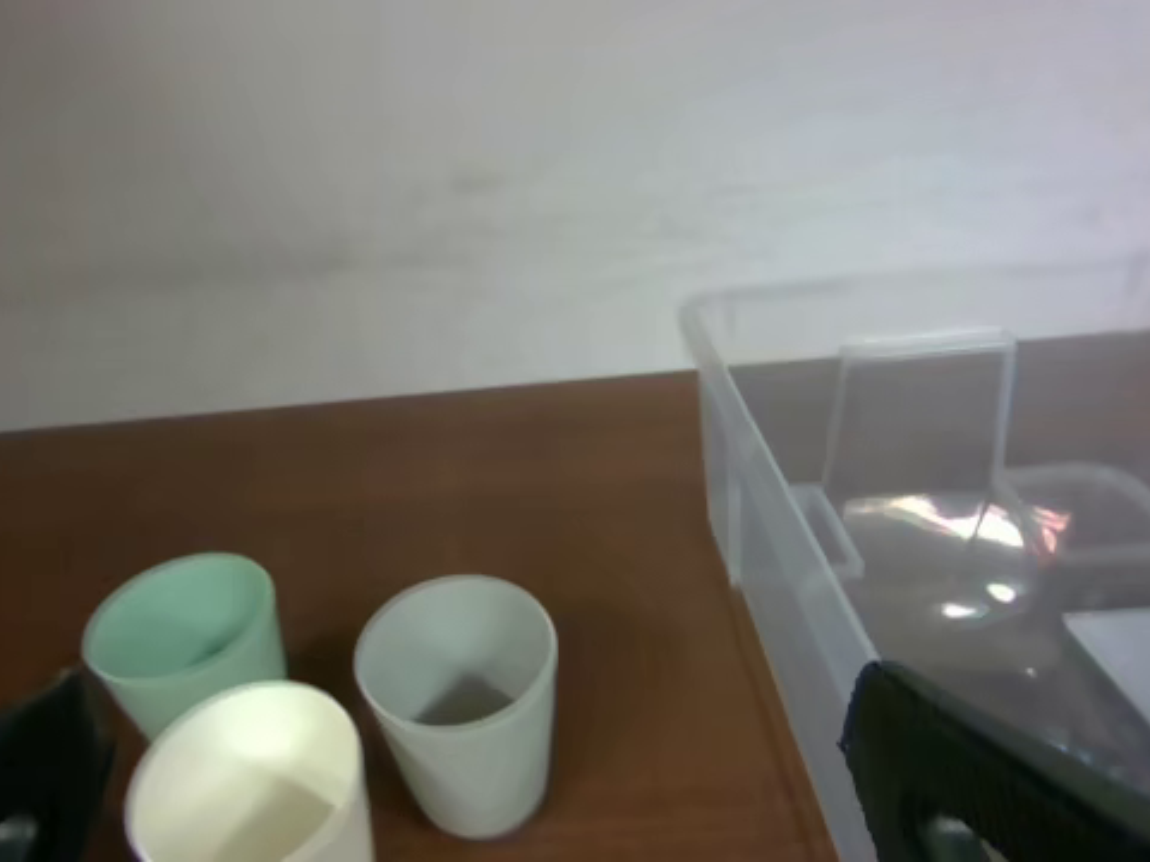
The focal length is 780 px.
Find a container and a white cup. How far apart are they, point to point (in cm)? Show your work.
Container: pixel (973, 429), depth ≈ 44.1 cm
White cup: pixel (458, 642), depth ≈ 33.9 cm
Difference in the image plane ≈ 30.6 cm
Depth difference = 44.1 − 33.9 = 10.2 cm
Total distance = √(difference in the image plane² + depth difference²) = √(30.6² + 10.2²) = 32.3 cm
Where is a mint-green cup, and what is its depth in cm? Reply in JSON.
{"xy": [180, 638], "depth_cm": 37.1}
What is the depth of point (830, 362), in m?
0.431
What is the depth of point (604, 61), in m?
0.543
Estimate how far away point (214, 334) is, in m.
0.656
